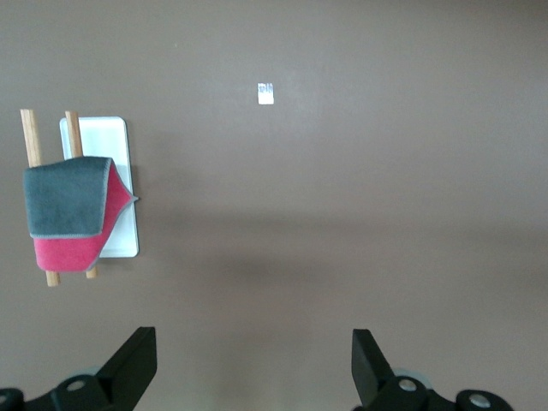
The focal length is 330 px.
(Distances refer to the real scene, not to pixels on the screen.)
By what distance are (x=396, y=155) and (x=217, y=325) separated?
0.442 metres

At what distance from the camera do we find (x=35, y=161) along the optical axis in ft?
1.435

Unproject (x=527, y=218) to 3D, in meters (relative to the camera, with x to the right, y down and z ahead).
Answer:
(0.441, 0.017, 0.579)

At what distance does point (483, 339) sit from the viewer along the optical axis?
2.048 ft

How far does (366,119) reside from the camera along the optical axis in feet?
1.793

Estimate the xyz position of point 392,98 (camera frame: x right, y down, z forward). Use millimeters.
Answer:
(190, -181, 541)

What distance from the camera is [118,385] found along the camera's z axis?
0.379 ft

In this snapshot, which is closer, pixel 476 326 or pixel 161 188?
pixel 161 188

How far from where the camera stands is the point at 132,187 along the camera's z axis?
1.862 ft

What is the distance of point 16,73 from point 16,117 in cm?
7.0

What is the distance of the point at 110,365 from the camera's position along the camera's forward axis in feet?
0.383

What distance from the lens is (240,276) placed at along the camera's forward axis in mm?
599

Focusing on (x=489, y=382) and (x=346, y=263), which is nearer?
(x=346, y=263)

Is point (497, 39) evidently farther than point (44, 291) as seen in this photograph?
No

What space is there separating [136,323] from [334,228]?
40.6cm

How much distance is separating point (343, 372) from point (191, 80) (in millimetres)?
597

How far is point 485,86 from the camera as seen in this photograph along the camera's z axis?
53.7cm

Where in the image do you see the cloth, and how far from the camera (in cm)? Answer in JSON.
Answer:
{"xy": [73, 215], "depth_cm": 45.1}
